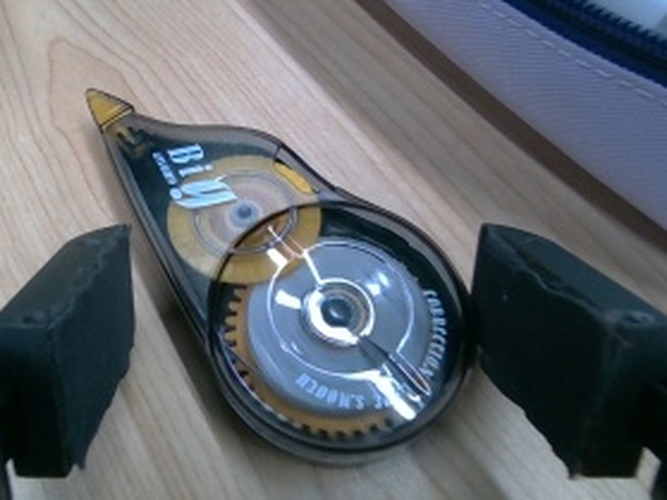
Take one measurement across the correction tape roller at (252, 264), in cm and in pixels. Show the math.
Actual span ≈ 4.3 cm
Opposite edges: (180, 299), (374, 205)
Span in the image = sqrt((374 - 180)^2 + (299 - 205)^2) = 216 px
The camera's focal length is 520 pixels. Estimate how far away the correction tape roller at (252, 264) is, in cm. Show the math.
Depth = focal length * actual span / span in the image = 520 * 4.3 / 216 = 10.4 cm
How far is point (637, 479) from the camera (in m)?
0.080
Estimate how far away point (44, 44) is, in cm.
15.0
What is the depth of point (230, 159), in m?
0.115
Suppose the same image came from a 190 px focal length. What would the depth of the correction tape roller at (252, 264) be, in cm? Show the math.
Depth = focal length * actual span / span in the image = 190 * 4.3 / 216 = 3.8 cm
